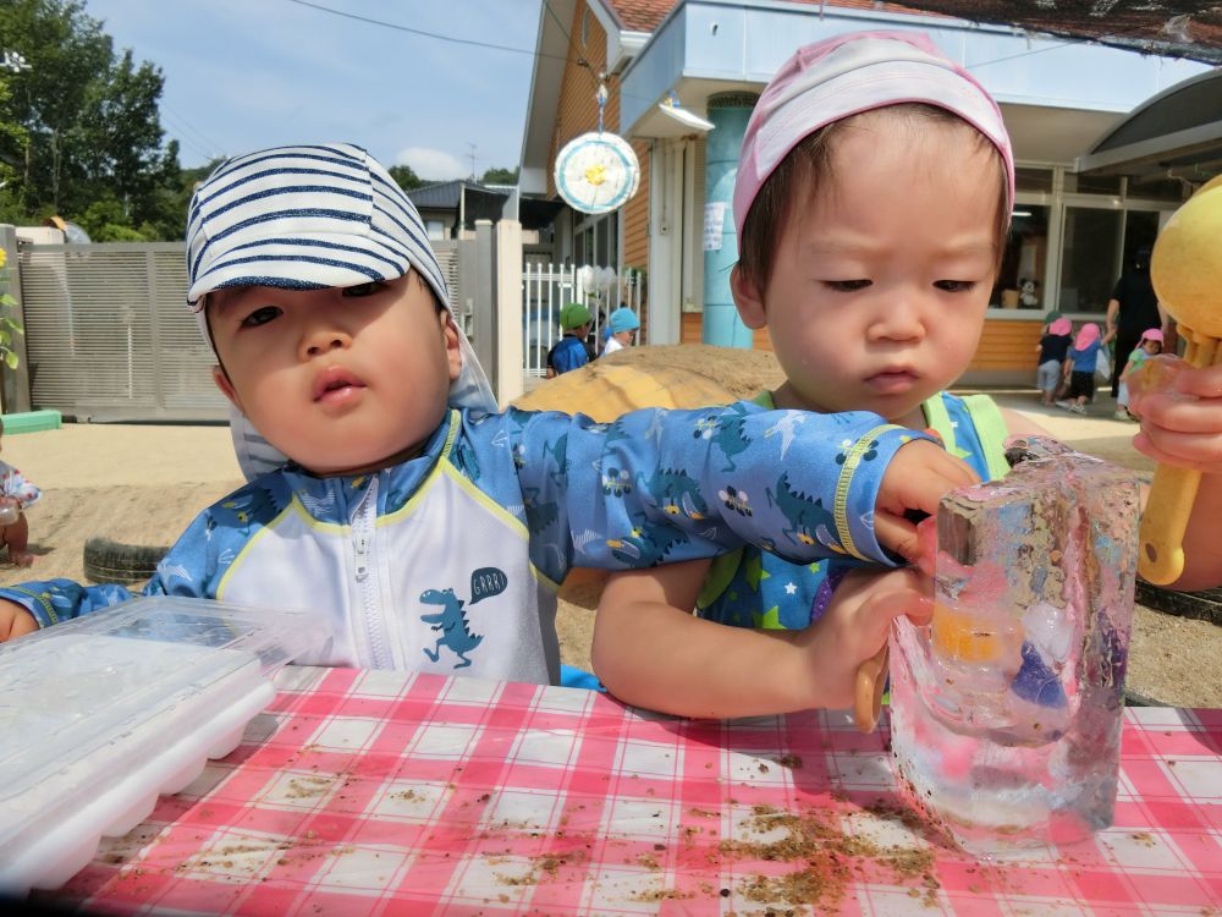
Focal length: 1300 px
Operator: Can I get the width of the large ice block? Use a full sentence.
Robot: The real width of the large ice block is roughly 0.100 m.
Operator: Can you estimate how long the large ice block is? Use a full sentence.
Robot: The real-world length of the large ice block comes to approximately 0.180 m.
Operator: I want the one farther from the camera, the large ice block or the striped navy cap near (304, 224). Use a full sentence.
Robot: Between the striped navy cap near (304, 224) and the large ice block, the one that lies farther from the camera is the striped navy cap.
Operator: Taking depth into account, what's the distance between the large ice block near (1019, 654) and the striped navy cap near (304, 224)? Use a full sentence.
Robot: The striped navy cap near (304, 224) lies at a distance from the large ice block near (1019, 654) of about 0.489 m.
